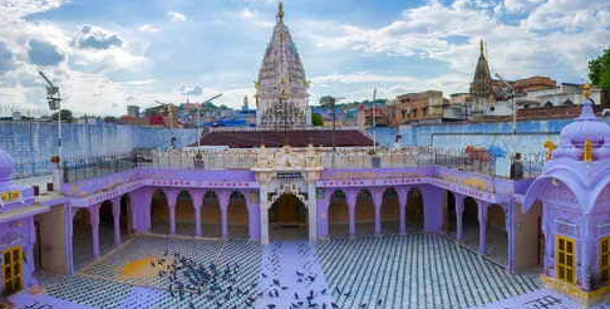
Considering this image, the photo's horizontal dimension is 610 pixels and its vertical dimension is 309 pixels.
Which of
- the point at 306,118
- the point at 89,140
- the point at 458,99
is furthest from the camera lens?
the point at 458,99

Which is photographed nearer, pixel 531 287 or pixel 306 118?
pixel 531 287

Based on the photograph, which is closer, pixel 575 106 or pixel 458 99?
pixel 575 106

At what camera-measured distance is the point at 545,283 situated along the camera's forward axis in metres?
12.3

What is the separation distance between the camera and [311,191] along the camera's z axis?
17.9 metres

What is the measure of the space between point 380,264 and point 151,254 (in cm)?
813

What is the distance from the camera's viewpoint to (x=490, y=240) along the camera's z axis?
56.0 feet

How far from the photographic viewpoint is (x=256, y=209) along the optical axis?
700 inches

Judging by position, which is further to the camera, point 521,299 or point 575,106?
point 575,106

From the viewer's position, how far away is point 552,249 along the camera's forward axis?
40.3 feet

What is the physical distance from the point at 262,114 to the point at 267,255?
26218 millimetres

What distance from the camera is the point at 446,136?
28860 millimetres

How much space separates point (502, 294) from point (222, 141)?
20948 millimetres

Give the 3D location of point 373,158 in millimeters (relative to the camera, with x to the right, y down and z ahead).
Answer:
(2726, 179, 18149)

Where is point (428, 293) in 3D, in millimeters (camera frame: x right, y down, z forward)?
(3368, 3788, 12367)

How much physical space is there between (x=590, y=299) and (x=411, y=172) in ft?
26.5

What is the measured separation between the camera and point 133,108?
177 feet

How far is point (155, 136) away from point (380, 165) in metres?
19.5

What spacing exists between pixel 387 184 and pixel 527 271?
5962mm

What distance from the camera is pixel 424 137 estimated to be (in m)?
31.7

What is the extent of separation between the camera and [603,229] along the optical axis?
11691 millimetres

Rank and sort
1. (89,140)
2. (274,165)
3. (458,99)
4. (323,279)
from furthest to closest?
(458,99) > (89,140) > (274,165) > (323,279)

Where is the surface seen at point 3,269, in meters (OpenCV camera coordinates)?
(-7.70, 2.93, 11.19)
